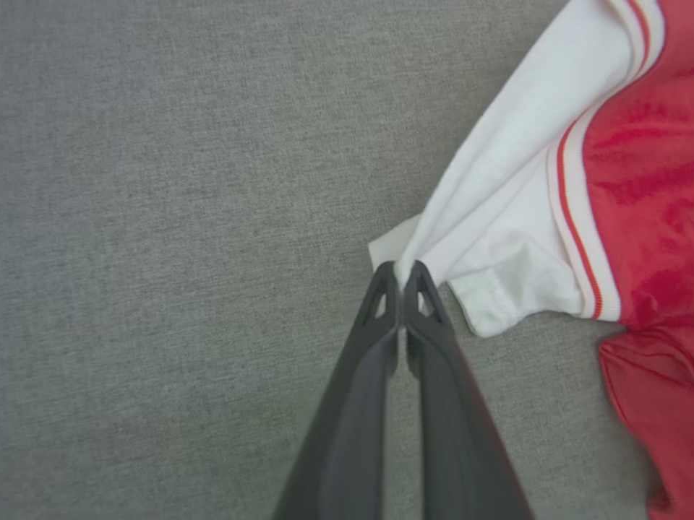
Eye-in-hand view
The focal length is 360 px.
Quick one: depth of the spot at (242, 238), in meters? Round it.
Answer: 0.15
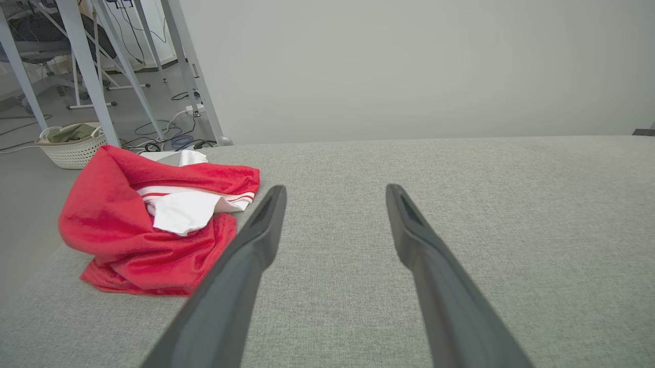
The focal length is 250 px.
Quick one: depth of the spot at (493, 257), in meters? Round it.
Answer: 0.24
